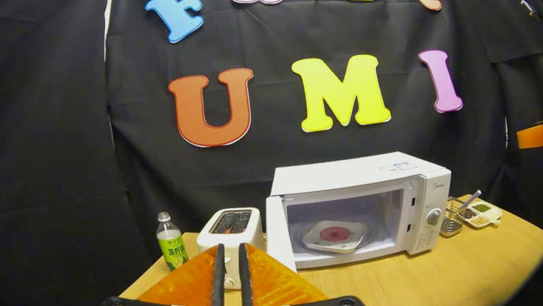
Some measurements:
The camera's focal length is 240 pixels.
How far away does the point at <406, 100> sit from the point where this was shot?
773 mm
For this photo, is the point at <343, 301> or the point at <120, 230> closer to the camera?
the point at <343, 301>
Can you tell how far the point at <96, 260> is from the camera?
558 mm
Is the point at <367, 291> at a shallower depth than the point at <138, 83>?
yes
